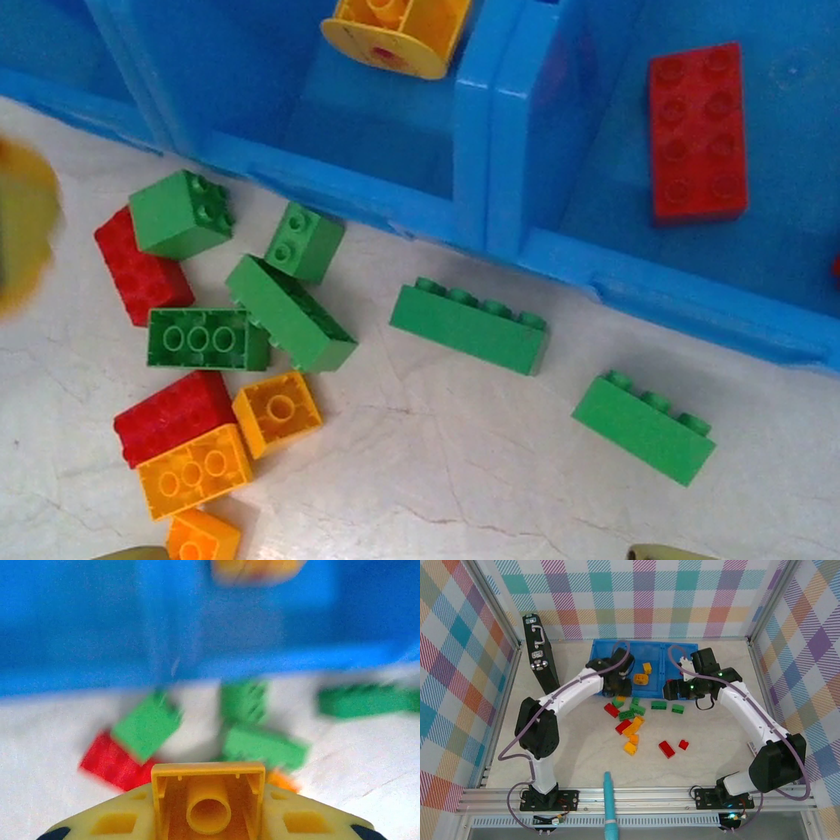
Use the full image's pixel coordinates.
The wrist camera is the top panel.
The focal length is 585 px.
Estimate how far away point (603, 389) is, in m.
0.22
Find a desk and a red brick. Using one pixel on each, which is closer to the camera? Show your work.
Desk: at (439, 489), depth ~ 27.5 cm
Red brick: at (694, 129), depth ~ 22.2 cm
Depths: 22.2 < 27.5
Answer: red brick
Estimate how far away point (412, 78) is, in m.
0.29
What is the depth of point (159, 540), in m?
0.33
